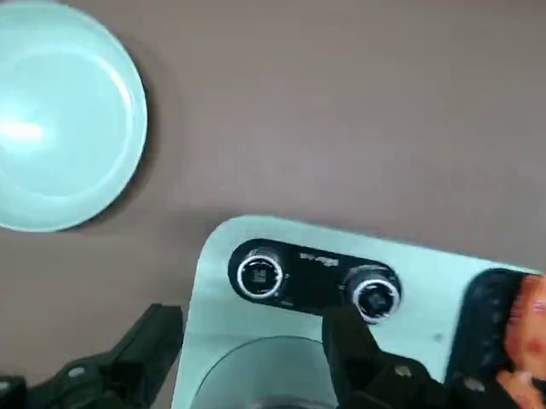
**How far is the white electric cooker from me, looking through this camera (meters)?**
around 0.238 meters

